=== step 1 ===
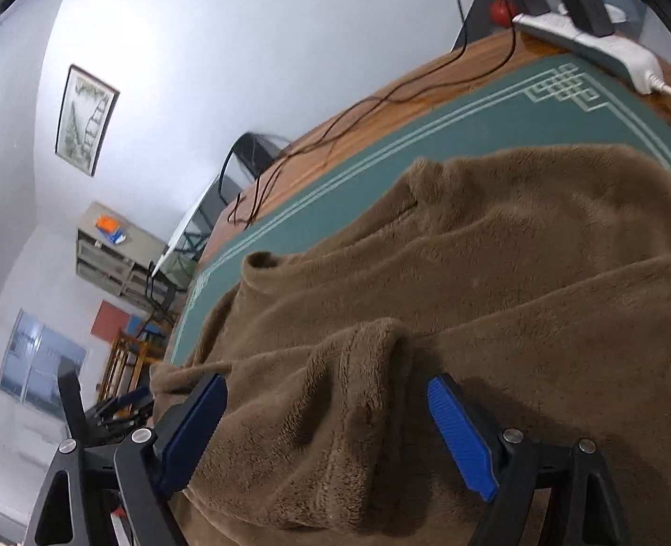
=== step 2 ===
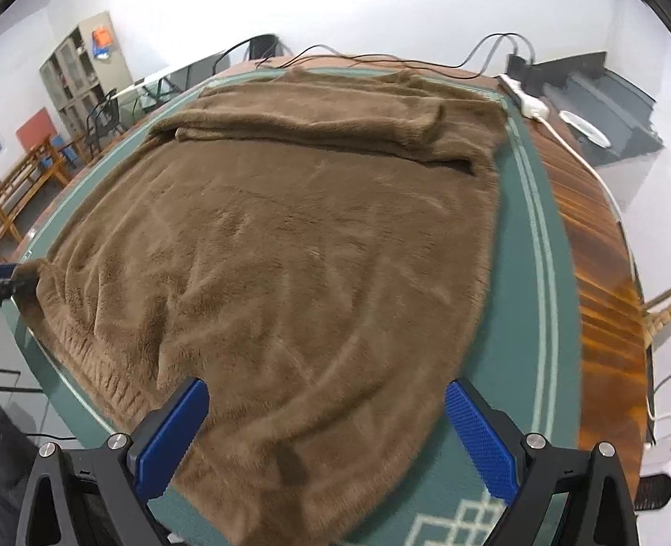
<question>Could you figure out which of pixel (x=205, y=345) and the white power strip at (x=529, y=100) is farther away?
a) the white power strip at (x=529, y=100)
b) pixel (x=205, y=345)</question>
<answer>a)</answer>
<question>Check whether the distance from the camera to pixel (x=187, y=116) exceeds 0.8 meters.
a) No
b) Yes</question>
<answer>a)</answer>
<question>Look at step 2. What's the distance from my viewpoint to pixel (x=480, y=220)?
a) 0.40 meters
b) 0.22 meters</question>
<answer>b)</answer>
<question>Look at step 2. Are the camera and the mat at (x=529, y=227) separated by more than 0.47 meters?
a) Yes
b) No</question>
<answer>b)</answer>
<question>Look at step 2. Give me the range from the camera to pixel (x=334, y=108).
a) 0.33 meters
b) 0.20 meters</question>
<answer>a)</answer>
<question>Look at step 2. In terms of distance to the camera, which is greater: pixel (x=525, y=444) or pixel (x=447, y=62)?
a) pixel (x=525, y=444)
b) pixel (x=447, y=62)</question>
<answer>b)</answer>
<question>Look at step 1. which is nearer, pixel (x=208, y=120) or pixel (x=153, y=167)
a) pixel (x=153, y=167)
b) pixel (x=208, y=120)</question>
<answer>b)</answer>
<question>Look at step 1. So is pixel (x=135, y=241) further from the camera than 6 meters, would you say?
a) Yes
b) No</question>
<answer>b)</answer>
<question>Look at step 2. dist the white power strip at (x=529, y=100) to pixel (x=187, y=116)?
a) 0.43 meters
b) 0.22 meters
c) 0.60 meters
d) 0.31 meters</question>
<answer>c)</answer>
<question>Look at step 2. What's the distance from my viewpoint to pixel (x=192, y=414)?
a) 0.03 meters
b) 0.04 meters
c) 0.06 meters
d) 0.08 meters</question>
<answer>d)</answer>
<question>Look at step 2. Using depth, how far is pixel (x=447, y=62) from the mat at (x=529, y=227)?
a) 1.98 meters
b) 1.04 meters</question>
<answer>a)</answer>
